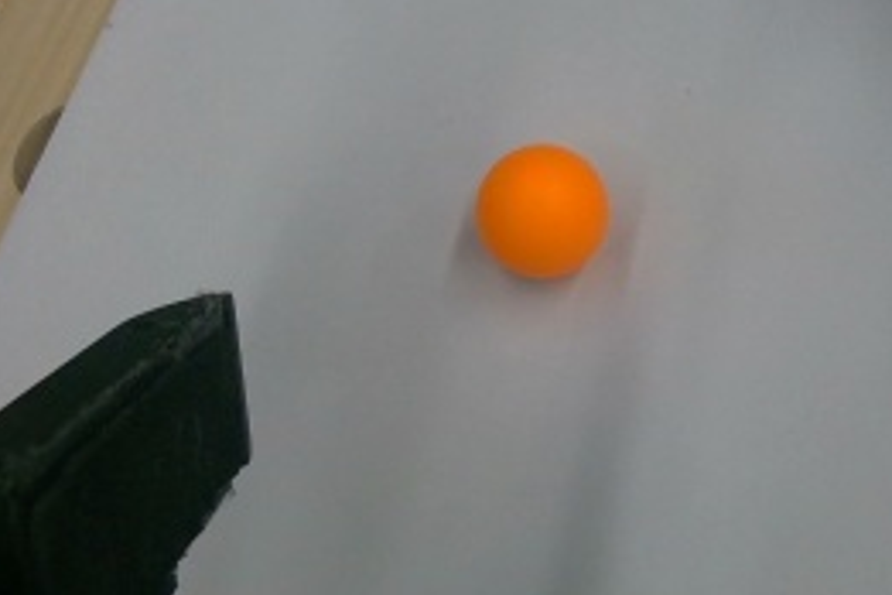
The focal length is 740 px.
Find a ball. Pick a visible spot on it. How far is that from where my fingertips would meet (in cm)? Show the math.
Where the fingertips would meet: pixel (603, 319), depth ≈ 11.4 cm
Ball: pixel (545, 210), depth ≈ 21.3 cm
Ahead = object depth - fingertip depth = 21.3 - 11.4 = 9.9 cm
Right of the fingertips ≈ -0.8 cm
Down from the fingertips ≈ -2.5 cm
Distance = √(ahead² + right² + down²) = √(9.9² + (-0.8)² + (-2.5)²) = 10.2 cm
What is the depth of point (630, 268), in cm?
24.2
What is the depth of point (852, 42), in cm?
25.7
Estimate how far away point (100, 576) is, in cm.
6.3
